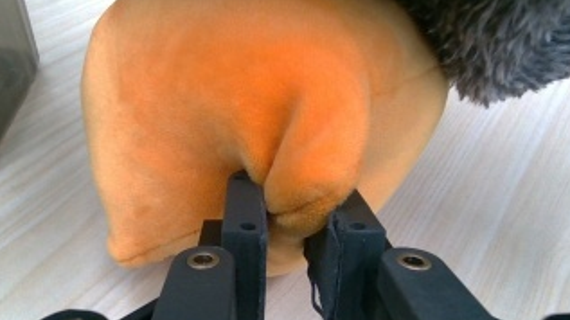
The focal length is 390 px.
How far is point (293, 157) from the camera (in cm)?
8.5
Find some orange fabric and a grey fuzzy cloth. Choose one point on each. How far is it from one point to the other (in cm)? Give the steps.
Orange fabric: pixel (263, 72), depth ≈ 8.2 cm
Grey fuzzy cloth: pixel (486, 0), depth ≈ 10.2 cm
Offset in the image plane ≈ 6.5 cm
Depth offset = 10.2 - 8.2 = 2.0 cm
Total distance = √(offset in the image plane² + depth offset²) = √(6.5² + 2.0²) = 6.8 cm
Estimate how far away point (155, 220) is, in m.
0.121
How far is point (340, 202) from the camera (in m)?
0.088
